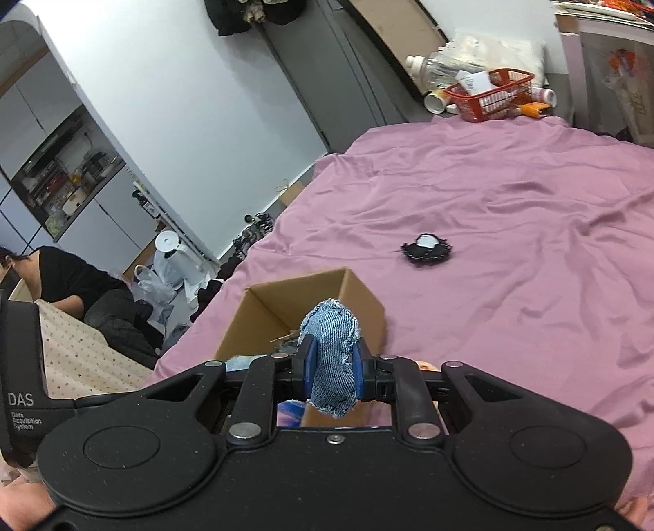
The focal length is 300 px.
The z-distance from the camera to the surface at (325, 167) is 64.7 cm.
The distance between the lens and the surface at (402, 37) is 69.9 cm.
The front-to-back separation from the surface at (375, 246) back to the surface at (218, 38) is 65.7 cm.
Between the surface at (236, 382) and the surface at (535, 413), the one more in the foreground is the surface at (535, 413).
The surface at (82, 242) has a depth from the camera of 178.9 cm.
Going straight from the surface at (535, 413) to the surface at (325, 167) covers 65.0 cm.
A string stretched from the surface at (375, 246) to the surface at (402, 37) would measure 71.5 cm.
A straight line from the surface at (218, 38) to the surface at (82, 242) would be 183.4 cm long.
